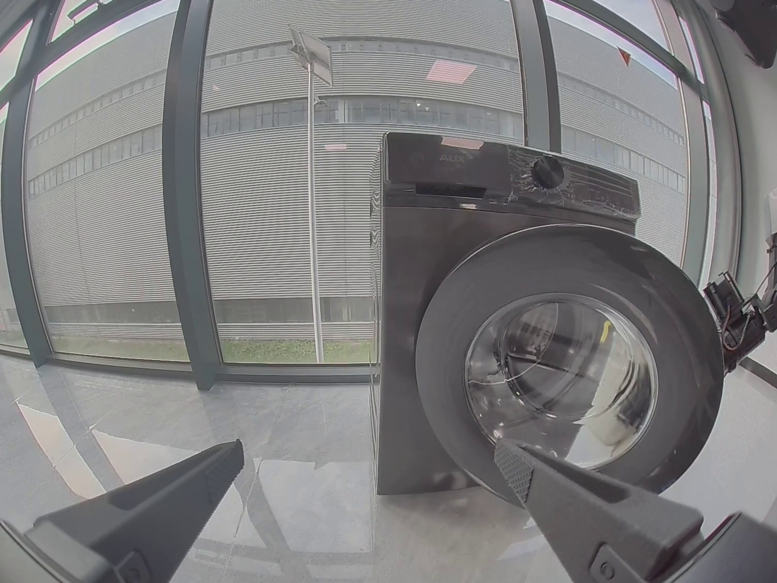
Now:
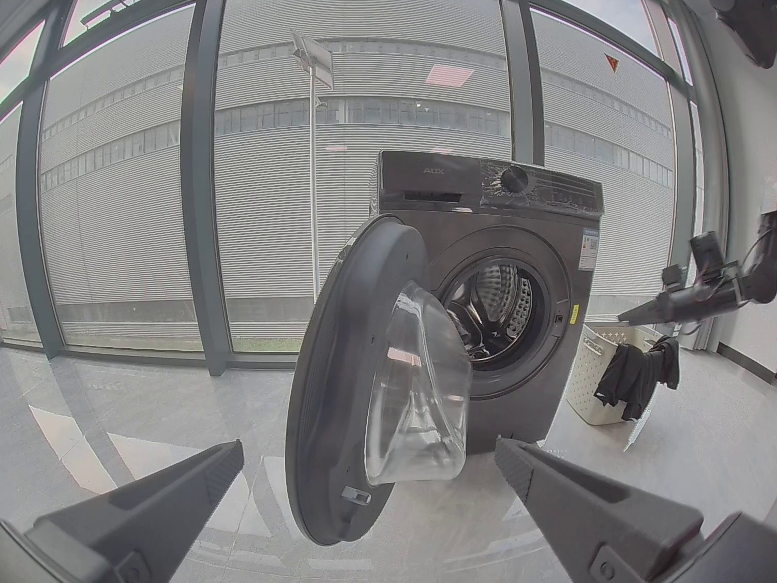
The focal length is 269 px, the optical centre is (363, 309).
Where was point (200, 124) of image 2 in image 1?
[186, 117]
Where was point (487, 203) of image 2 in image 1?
[516, 199]
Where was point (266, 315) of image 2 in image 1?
[258, 324]
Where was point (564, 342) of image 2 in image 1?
[592, 362]
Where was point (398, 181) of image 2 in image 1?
[408, 171]
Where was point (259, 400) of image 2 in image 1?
[250, 418]
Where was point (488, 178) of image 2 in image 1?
[518, 170]
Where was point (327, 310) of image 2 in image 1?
moved
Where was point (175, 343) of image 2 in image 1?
[163, 353]
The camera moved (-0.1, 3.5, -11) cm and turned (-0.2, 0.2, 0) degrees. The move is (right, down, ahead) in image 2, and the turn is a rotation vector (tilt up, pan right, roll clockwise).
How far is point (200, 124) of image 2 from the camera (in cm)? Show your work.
Match in image 1: (186, 117)
Lens distortion: too large to triangulate
Depth by eye ≈ 90.0 cm
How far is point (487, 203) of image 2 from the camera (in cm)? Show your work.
Match in image 1: (516, 199)
Lens distortion: too large to triangulate
Depth by eye ≈ 50.9 cm
